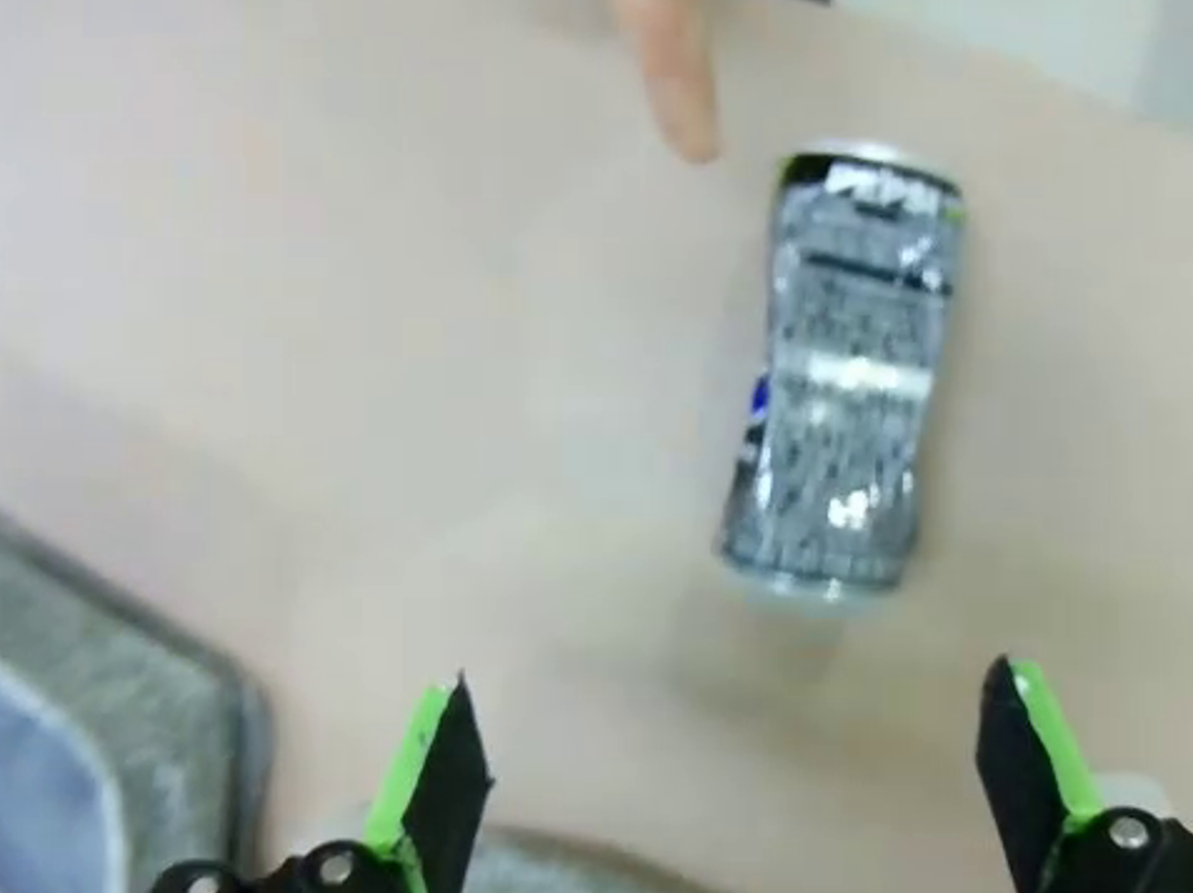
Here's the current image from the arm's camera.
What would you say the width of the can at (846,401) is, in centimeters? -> Roughly 4.2 cm
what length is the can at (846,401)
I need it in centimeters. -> Roughly 10.7 cm
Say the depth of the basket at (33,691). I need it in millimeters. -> Roughly 223 mm
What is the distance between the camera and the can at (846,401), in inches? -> Roughly 8.6 in
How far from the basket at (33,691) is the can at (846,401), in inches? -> Roughly 9.9 in
